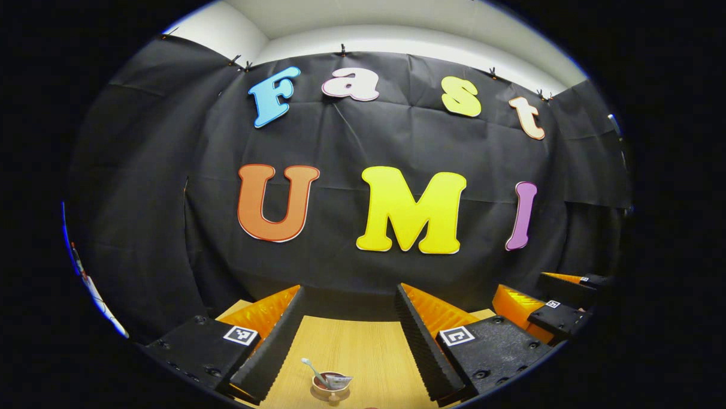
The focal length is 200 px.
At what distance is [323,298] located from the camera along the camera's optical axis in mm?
380

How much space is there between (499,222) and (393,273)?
29.8 cm

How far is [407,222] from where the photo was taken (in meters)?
0.392

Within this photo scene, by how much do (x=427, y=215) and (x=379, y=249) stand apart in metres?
0.131

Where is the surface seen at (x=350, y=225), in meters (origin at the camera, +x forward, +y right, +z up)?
(0.393, -0.025, -0.049)

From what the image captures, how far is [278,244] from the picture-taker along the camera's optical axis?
0.385 metres

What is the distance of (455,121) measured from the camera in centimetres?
40.6

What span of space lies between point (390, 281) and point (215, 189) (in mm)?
491

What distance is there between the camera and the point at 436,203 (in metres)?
0.395

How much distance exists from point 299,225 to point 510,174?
1.732 feet

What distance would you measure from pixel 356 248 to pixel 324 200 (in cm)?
13.4

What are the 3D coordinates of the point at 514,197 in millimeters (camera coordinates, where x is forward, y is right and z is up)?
(379, 387, 23)

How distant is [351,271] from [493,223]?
36.1 cm

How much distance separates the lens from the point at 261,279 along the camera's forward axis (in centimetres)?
37.7

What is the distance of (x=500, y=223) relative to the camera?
0.386 m

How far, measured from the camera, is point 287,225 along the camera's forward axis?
1.269 feet

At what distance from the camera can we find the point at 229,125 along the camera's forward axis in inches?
14.87

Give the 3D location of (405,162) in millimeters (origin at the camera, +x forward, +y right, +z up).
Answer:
(395, 91, 103)
